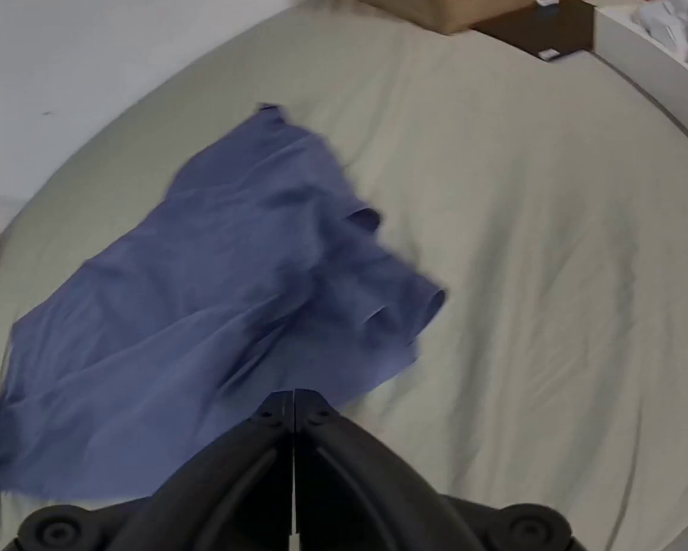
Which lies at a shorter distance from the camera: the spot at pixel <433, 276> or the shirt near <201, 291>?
spot at pixel <433, 276>
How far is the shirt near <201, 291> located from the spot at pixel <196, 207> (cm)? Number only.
11.0
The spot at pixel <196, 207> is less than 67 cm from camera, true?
yes
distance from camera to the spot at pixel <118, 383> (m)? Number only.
0.281
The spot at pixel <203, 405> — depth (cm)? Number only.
24.5
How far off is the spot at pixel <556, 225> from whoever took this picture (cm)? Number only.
23.6
